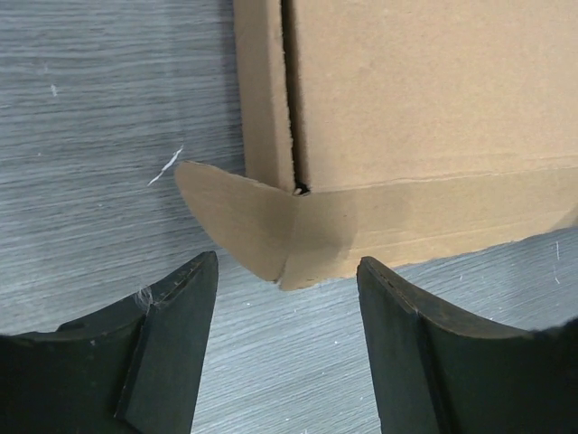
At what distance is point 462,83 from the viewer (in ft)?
0.495

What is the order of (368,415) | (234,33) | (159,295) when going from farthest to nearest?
(368,415)
(234,33)
(159,295)

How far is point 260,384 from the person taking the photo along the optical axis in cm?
20.9

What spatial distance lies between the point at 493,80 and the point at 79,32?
185 millimetres

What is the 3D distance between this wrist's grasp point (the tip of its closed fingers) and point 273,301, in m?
0.064

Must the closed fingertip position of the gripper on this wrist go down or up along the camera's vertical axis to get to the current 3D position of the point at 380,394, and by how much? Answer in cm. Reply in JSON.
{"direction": "down", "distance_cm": 3.9}

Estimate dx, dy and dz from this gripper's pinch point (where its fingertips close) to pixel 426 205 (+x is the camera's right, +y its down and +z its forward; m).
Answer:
(0.062, -0.023, 0.005)

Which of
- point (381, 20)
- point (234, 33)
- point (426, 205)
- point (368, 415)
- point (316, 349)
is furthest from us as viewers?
point (368, 415)

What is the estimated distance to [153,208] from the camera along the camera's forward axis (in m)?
0.175

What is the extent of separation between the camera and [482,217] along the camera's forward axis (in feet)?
0.582

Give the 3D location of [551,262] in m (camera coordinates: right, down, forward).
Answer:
(0.218, 0.037, 0.291)

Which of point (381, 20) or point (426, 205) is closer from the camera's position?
point (381, 20)

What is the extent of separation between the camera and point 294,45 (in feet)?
0.402

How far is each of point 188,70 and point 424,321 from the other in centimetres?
15.5

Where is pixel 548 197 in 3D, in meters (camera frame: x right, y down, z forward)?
(0.141, -0.011, 0.190)

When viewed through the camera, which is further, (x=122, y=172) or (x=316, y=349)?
(x=316, y=349)

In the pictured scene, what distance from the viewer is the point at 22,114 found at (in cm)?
15.0

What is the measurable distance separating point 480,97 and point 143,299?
156mm

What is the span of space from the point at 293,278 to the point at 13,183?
0.422 feet

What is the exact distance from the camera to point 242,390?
205mm

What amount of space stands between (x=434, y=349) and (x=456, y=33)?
137 mm

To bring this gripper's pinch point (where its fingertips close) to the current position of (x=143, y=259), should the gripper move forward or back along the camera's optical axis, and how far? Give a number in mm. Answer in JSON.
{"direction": "forward", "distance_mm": 26}

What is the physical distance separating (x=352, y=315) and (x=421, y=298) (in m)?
0.136

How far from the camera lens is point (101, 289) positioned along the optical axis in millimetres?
171

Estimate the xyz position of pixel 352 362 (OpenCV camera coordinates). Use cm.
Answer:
(4.1, 9.4, 23.1)

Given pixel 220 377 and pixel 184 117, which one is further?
pixel 220 377

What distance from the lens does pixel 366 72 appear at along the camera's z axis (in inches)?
5.22
